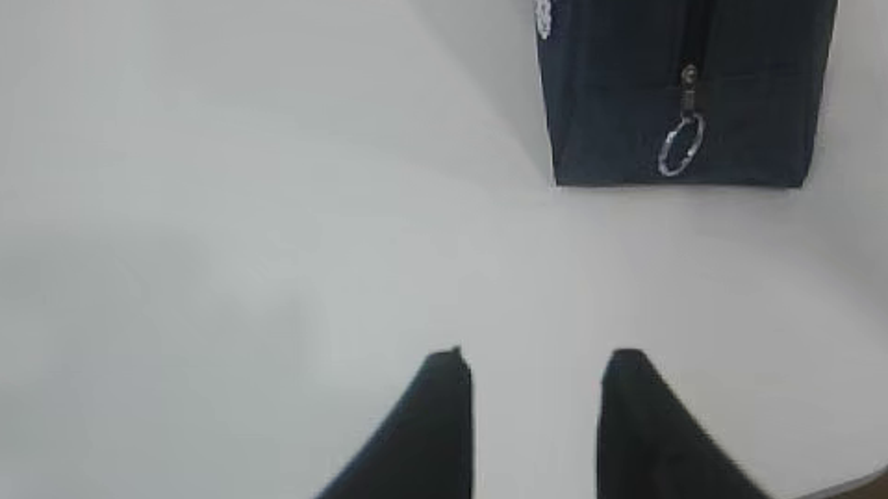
Input: The small round white logo: nearer than 500 millimetres to the end effector's fingertips?
Output: Yes.
